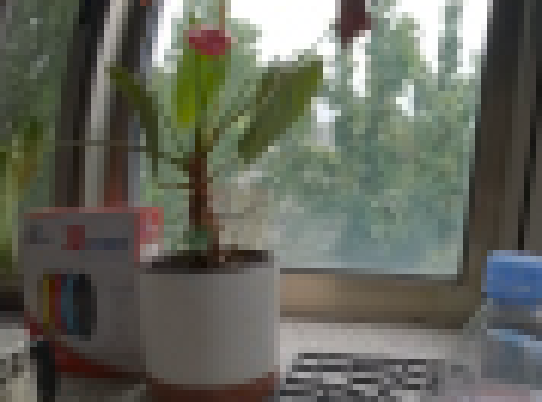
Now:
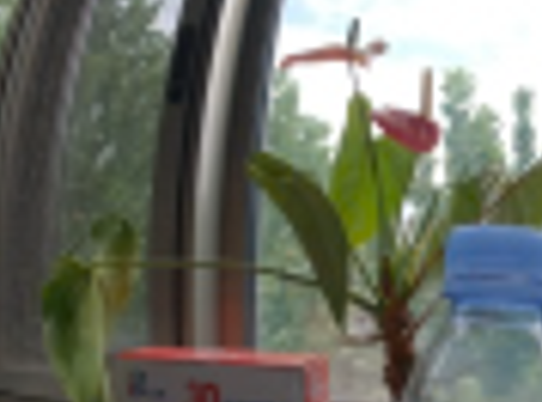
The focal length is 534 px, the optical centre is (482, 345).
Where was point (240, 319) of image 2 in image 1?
[117, 185]
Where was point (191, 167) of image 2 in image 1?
[91, 74]
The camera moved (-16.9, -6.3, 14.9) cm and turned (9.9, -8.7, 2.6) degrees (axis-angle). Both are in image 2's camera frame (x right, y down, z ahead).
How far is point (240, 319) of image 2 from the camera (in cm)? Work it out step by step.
Match in image 1: (117, 185)
Lens distortion: too large to triangulate
Depth ≈ 74.5 cm
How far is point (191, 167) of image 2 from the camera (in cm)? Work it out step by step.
Match in image 1: (91, 74)
Lens distortion: too large to triangulate
Depth ≈ 62.3 cm
